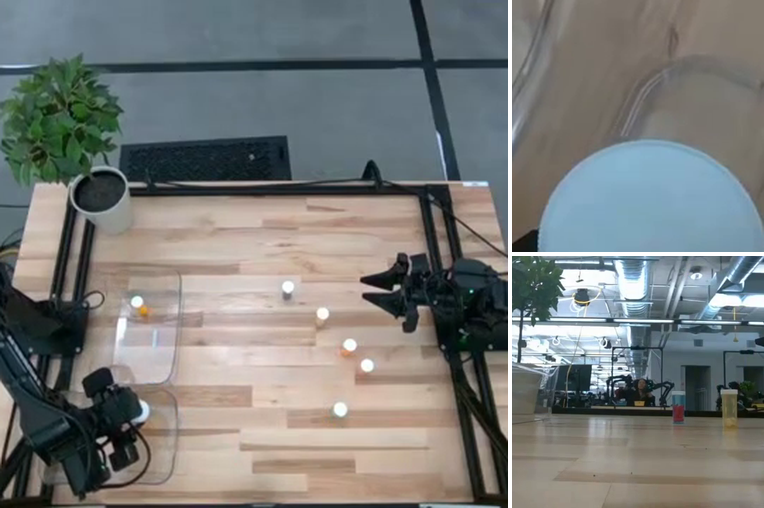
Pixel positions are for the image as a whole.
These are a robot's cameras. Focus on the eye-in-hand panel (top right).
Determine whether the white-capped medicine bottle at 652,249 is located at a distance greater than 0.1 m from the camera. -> nope
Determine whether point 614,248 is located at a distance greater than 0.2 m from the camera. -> nope
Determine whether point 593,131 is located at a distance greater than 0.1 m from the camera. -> yep
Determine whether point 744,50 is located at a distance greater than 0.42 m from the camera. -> nope
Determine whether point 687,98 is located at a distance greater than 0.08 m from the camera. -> yep
